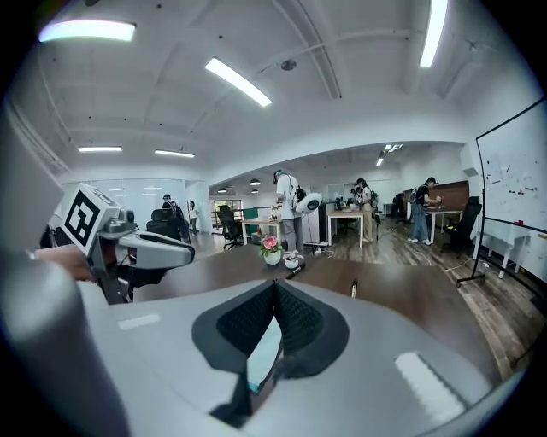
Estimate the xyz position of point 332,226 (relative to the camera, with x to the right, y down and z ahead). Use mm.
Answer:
(1364, 246, 2996)

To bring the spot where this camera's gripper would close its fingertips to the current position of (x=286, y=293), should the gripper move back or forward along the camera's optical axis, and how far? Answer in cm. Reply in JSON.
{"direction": "back", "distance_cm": 2.0}

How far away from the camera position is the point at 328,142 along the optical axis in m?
2.349

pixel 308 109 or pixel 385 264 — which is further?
pixel 308 109

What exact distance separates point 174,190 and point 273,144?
12.427 ft

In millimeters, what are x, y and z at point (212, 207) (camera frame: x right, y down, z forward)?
(-2617, -359, 4974)

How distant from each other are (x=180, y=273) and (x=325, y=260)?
748 mm

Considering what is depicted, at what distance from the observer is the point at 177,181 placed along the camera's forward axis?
3934 mm

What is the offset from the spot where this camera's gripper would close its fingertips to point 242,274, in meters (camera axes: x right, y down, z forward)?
(-0.148, 0.212, 0.444)

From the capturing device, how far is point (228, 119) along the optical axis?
119.11 inches

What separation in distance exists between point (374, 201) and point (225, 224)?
3.665 m

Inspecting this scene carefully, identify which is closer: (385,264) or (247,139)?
(385,264)

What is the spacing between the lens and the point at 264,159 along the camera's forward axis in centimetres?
328.1

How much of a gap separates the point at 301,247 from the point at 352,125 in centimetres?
258.7

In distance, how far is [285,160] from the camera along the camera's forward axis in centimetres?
295.6

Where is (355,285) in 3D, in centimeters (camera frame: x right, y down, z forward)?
(27.4, 24.0, 37.5)

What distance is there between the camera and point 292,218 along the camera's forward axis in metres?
1.958

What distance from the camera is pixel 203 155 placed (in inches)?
177.86

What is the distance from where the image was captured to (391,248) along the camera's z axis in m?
2.052

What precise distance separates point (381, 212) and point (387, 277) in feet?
18.249

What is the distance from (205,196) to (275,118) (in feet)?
12.355

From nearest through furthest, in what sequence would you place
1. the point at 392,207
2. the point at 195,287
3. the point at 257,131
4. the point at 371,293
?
1. the point at 371,293
2. the point at 195,287
3. the point at 257,131
4. the point at 392,207

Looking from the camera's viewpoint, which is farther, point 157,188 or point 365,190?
point 157,188

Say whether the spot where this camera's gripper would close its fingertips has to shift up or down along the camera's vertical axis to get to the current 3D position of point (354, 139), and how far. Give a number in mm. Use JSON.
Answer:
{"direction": "up", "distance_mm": 1551}

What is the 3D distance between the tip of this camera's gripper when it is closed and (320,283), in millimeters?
420

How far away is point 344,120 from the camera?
2063 mm

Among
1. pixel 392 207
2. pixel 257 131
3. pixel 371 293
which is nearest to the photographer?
pixel 371 293
